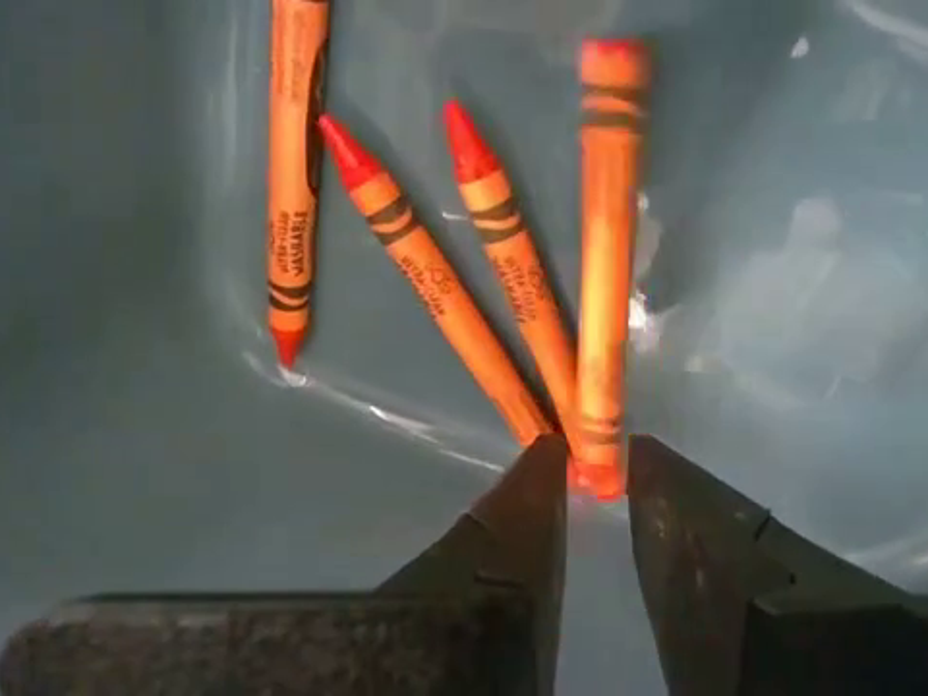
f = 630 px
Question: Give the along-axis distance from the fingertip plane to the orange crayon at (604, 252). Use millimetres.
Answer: 6 millimeters

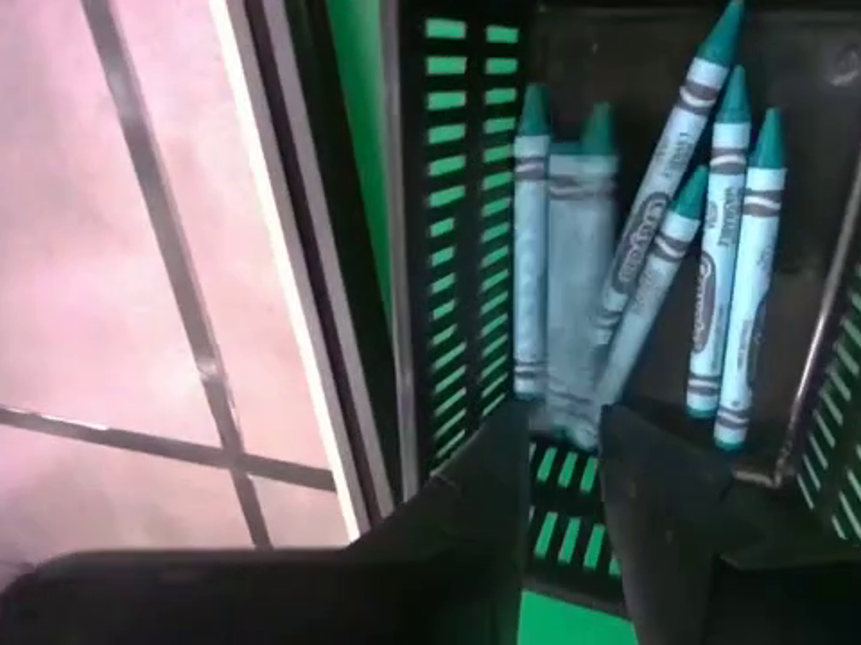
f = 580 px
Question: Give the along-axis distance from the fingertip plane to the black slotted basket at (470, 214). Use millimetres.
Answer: 47 millimeters

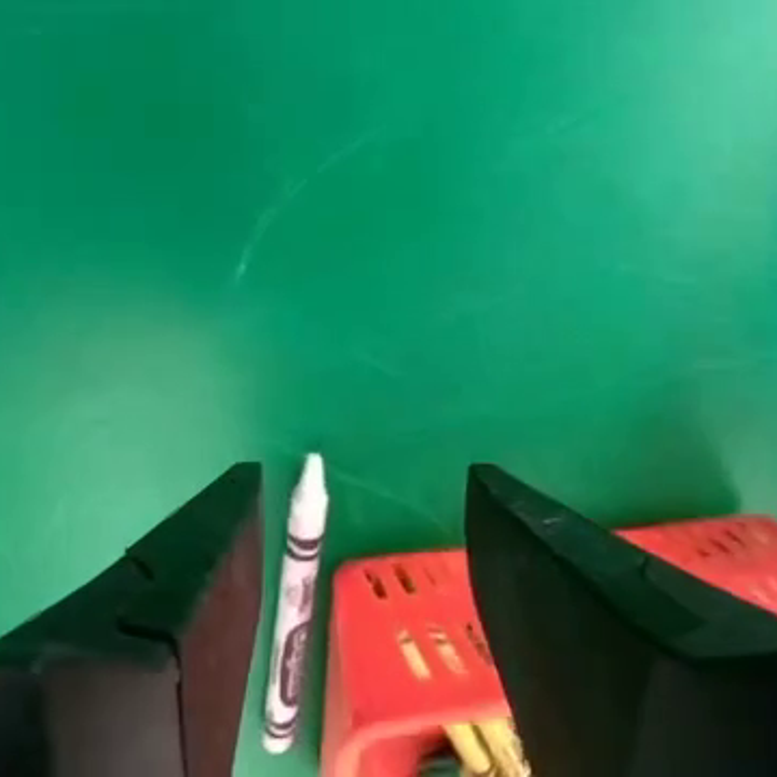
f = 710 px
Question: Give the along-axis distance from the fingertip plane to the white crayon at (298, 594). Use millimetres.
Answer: 45 millimeters

